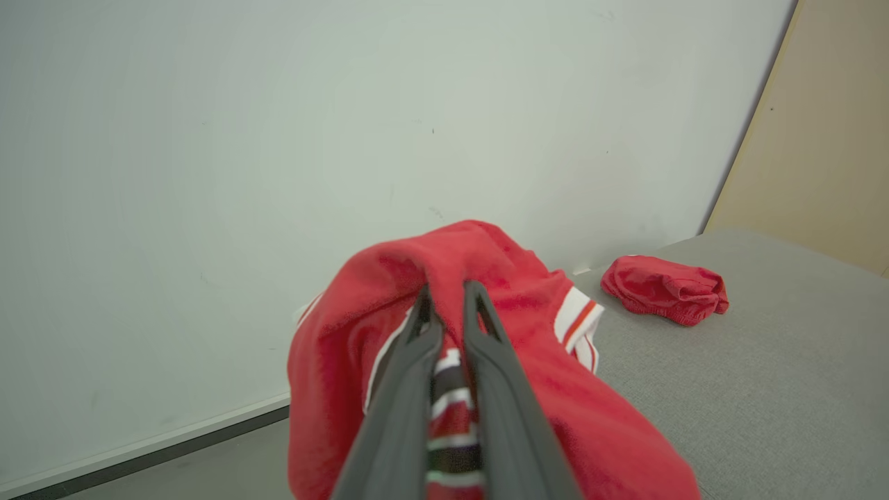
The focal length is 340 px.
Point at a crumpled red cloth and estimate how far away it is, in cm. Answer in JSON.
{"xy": [663, 289], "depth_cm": 53.0}
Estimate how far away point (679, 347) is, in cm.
50.7
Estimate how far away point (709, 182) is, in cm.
137.0
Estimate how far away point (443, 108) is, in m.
0.638
